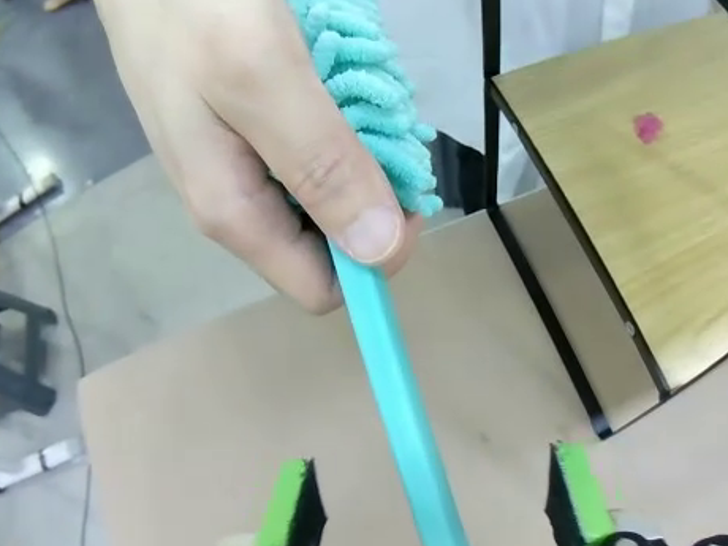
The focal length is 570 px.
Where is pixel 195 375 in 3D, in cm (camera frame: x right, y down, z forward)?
(-14.0, 8.3, 45.6)

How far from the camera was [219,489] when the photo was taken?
0.414 m

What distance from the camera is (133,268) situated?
5.328ft

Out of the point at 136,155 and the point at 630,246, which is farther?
the point at 136,155

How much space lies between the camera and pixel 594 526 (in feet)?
0.329

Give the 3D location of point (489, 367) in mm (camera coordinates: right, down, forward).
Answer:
(92, 69, 410)

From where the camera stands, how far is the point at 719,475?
341 millimetres

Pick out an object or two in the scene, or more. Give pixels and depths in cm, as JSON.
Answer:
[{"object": "teal duster", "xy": [356, 30], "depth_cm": 15.0}]

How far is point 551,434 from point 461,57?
0.345 m

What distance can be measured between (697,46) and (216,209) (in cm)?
31.5

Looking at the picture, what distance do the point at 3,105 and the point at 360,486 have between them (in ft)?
8.455

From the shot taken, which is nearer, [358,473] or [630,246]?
[630,246]

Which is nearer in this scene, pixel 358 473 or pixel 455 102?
pixel 358 473

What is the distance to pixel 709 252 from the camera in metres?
0.249

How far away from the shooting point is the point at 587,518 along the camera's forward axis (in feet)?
0.342

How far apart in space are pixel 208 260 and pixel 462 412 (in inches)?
50.40

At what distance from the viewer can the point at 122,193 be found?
5.747 feet

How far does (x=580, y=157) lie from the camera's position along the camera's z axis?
283mm
